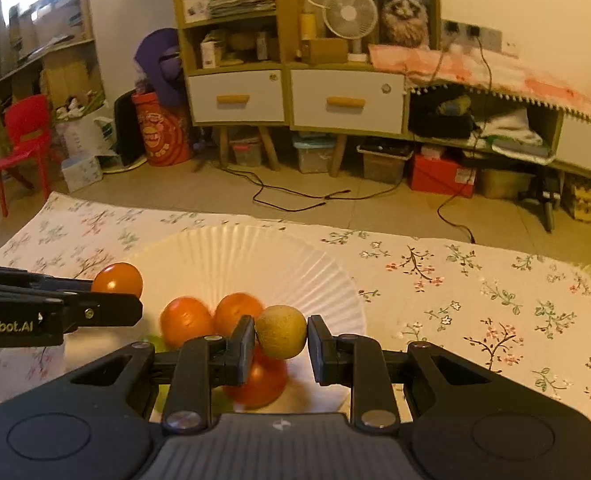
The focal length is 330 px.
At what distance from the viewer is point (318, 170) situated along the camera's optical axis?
46.71 inches

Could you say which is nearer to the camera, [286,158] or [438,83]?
[438,83]

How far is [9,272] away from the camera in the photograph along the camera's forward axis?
0.141 metres

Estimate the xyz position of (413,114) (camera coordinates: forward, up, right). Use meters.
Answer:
(0.926, 0.390, 0.368)

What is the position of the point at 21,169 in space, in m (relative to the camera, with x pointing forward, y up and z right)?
(1.382, 0.424, -1.574)

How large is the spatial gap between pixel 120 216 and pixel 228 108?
82.0cm

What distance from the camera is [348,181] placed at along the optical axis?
1.137m

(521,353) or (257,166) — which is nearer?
(521,353)

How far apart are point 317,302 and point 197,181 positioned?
3.546 ft

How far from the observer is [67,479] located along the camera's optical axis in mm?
31

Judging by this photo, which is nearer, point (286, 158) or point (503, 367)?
point (503, 367)

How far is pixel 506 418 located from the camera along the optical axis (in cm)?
4.9

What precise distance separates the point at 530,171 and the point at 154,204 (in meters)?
1.338

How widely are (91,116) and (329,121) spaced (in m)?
1.143

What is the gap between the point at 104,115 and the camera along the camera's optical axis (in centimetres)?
136.7

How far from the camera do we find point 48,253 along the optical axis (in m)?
0.338

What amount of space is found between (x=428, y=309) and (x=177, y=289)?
0.207 meters

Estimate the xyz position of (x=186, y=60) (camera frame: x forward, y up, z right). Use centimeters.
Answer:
(103.4, 66.3, -39.1)

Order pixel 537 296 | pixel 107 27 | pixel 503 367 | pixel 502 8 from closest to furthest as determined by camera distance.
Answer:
1. pixel 503 367
2. pixel 537 296
3. pixel 502 8
4. pixel 107 27

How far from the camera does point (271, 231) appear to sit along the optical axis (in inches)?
11.04

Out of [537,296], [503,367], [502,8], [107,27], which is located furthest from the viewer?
[107,27]

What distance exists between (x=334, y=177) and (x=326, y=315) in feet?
3.251

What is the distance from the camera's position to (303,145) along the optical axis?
1130 millimetres
